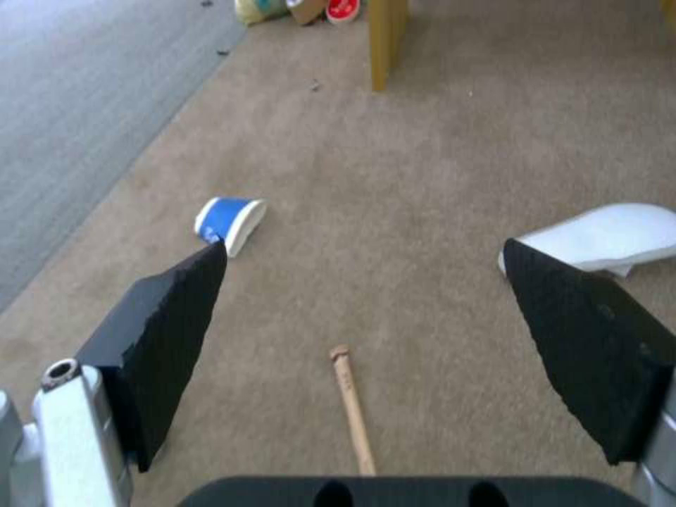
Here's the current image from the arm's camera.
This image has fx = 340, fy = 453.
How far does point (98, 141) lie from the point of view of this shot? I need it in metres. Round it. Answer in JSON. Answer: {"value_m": 0.97}
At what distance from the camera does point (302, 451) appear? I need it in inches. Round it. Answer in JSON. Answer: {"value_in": 17}
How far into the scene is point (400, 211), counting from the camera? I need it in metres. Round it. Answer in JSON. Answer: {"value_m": 0.62}
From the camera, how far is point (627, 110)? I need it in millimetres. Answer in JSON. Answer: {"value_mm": 674}
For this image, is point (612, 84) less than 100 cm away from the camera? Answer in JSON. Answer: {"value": true}
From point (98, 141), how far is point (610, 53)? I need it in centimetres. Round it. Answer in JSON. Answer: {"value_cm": 135}
